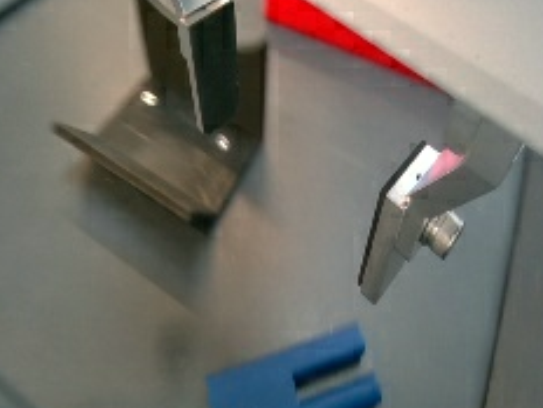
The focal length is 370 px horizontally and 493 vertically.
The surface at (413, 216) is 0.147 m above the tabletop.
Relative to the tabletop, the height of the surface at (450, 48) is 0.191 m.
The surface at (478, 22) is 0.195 m above the tabletop.
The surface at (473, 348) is 0.000 m above the tabletop.
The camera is 0.227 m above the tabletop.
